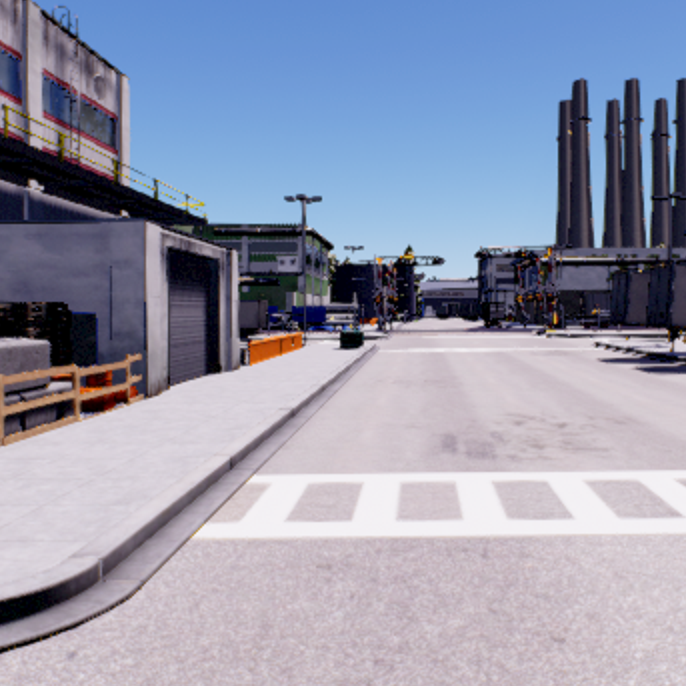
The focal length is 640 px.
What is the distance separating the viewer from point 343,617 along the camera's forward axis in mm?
5674

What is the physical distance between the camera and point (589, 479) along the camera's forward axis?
31.5ft

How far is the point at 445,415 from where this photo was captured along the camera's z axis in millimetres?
15941

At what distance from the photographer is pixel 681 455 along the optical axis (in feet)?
35.7

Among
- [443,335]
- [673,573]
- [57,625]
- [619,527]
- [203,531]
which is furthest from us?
[443,335]

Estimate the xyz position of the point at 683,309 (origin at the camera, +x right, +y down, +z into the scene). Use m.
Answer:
(14.50, -1.43, 25.55)

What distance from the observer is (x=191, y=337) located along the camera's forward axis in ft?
76.2

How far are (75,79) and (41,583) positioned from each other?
2990 centimetres

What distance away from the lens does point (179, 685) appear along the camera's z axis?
4830mm

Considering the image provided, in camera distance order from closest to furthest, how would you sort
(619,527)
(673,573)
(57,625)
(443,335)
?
(57,625), (673,573), (619,527), (443,335)

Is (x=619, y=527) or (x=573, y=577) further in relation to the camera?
(x=619, y=527)

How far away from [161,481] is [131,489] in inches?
18.4

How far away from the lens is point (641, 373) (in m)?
24.7

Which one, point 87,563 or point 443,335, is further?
point 443,335

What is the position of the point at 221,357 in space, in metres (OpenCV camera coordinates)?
(-4.52, 0.50, 25.55)

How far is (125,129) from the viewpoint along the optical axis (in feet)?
115

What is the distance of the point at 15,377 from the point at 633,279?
27.5 meters

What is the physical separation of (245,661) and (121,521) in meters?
3.17

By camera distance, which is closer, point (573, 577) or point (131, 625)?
point (131, 625)

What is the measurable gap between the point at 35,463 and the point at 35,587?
17.9 ft

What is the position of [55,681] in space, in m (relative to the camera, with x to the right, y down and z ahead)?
(-2.02, 2.42, 5.01)

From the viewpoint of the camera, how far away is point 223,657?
516cm

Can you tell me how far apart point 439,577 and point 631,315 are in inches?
1102
